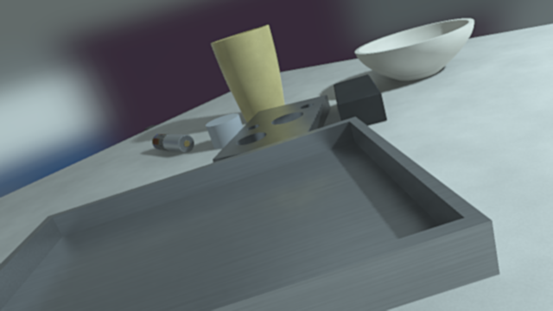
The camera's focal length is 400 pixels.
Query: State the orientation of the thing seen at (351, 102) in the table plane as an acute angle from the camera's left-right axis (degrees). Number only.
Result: 84
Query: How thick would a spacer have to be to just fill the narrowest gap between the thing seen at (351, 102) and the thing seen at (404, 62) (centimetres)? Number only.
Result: 1.6
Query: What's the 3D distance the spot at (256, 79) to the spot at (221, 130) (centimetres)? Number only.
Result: 7.7
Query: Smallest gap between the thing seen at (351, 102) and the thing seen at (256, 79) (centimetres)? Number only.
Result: 7.1
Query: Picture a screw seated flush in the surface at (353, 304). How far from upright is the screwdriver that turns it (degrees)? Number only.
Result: 90
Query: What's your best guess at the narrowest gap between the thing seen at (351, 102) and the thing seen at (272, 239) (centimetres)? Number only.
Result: 3.9
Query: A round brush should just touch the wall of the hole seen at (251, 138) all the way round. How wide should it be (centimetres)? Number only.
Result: 2.6
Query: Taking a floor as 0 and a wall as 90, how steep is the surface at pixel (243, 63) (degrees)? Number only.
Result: 86
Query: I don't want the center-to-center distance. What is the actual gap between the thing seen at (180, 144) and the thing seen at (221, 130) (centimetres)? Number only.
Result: 2.4
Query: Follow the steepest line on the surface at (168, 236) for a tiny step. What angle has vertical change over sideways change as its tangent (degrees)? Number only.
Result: 0
